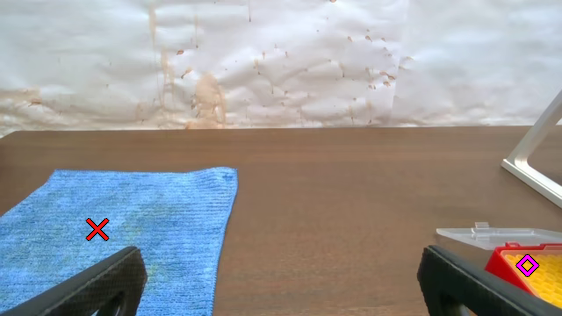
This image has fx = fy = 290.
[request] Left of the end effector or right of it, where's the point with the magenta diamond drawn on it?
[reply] Right.
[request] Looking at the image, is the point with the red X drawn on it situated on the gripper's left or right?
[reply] Left, no doubt.
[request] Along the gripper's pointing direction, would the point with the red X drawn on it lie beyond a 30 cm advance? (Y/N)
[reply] N
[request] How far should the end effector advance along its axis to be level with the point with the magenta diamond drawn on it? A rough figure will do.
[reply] Still 11 cm.
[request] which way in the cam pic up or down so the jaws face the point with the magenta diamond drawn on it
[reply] Shift down, then it points at the point with the magenta diamond drawn on it.
